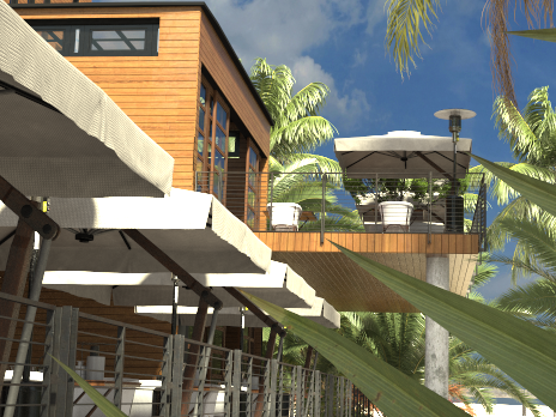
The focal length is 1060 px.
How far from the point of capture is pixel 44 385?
12.9ft

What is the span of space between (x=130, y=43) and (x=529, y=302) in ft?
27.5

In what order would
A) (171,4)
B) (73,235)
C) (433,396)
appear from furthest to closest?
(171,4) → (73,235) → (433,396)

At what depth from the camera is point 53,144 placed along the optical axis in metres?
5.45

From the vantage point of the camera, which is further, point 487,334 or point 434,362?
point 434,362

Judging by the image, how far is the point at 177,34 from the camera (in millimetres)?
17814

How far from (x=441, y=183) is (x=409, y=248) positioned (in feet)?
21.3

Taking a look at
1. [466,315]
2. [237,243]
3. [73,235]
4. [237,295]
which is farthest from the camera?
[237,295]

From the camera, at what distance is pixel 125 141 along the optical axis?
15.2ft

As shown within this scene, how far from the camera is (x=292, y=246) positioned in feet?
56.2

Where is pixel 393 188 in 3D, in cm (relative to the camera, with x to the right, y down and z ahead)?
(254, -43, 2320)

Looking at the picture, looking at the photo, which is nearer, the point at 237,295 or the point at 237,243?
the point at 237,243

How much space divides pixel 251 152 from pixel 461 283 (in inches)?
221

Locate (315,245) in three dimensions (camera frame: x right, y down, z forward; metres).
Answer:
(0.61, 0.59, 17.09)

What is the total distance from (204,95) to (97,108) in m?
14.7

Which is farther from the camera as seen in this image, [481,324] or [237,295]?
[237,295]

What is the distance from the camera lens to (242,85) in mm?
21736

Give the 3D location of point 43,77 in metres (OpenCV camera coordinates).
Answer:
(-0.80, -0.45, 3.67)

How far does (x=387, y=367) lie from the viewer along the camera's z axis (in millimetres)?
220

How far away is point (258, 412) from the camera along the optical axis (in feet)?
35.1

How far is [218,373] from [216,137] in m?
4.44

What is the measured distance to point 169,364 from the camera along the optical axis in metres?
5.75

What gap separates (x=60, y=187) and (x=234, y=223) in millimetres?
1802
